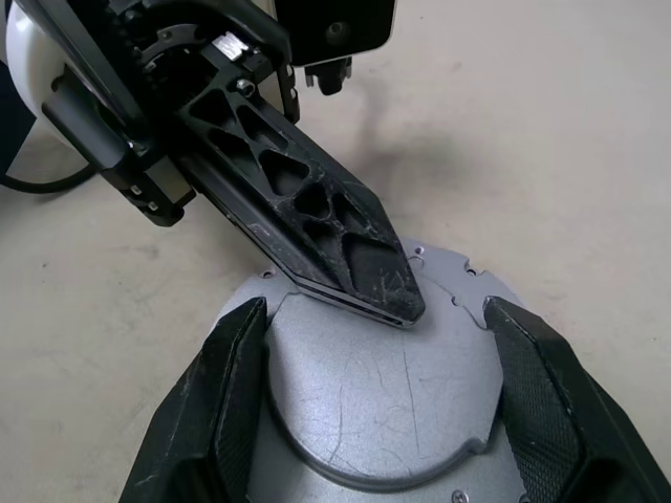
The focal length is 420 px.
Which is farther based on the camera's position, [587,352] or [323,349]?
[587,352]

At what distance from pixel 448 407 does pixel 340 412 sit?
0.075 feet

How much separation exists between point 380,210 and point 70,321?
120 millimetres

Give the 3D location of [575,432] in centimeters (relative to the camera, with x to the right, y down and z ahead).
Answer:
(3.9, 2.9, 6.5)

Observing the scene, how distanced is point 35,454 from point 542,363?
0.439 feet

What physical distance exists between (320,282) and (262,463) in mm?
40

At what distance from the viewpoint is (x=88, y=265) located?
6.30 inches

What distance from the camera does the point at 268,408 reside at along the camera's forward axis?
0.298ft

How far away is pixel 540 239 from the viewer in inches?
5.73

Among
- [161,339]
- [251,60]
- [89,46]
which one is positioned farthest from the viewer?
[161,339]

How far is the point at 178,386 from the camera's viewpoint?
73mm

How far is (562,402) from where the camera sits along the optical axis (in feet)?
0.225

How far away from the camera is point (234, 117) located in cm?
9.8

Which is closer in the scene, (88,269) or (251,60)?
(251,60)

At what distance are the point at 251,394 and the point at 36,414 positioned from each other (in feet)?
0.273

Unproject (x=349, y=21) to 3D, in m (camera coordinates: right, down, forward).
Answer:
(0.006, -0.071, 0.127)

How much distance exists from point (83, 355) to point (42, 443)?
0.090 feet

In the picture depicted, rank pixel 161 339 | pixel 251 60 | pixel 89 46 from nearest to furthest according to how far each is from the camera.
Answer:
pixel 89 46
pixel 251 60
pixel 161 339

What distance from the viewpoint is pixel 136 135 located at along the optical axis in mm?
97

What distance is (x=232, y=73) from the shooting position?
0.099 m

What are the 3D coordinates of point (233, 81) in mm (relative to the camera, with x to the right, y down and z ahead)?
(-23, -41, 99)

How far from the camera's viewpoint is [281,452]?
0.085m

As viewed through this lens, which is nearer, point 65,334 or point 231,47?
point 231,47
